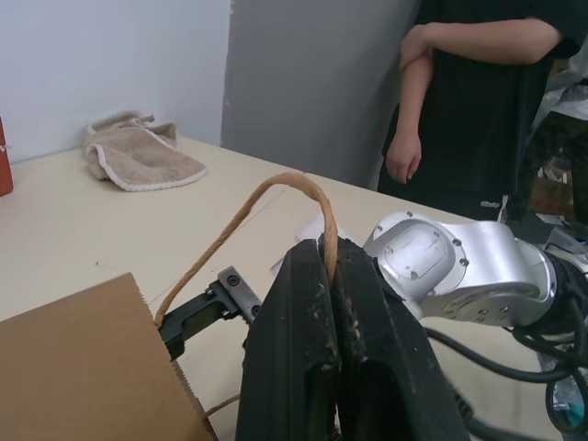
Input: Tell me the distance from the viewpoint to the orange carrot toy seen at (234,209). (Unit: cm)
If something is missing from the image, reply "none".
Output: none
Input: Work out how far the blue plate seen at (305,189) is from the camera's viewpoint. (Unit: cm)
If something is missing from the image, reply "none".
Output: none
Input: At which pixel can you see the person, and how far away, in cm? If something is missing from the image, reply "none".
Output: (478,102), 84.0 cm
